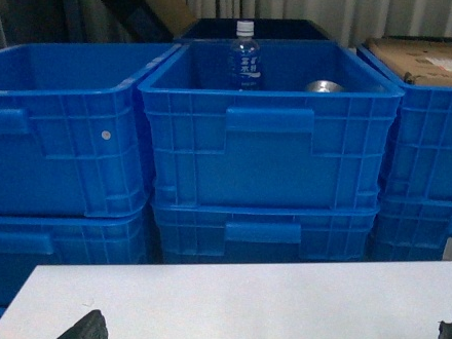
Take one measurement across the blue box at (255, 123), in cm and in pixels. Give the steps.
True size ≈ 28.9 cm
Endpoints: (150, 122), (389, 126)
Size in the image = √((389 - 150)² + (126 - 122)²) = 239 px
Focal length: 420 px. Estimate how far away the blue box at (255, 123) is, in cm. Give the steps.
Depth = focal length · true size / size in the image = 420 · 28.9 / 239 = 50.8 cm
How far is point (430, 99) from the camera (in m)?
0.518
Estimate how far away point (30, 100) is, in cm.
45.2
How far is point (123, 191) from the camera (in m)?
0.515
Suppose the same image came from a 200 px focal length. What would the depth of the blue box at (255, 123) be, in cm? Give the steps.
Depth = focal length · true size / size in the image = 200 · 28.9 / 239 = 24.2 cm
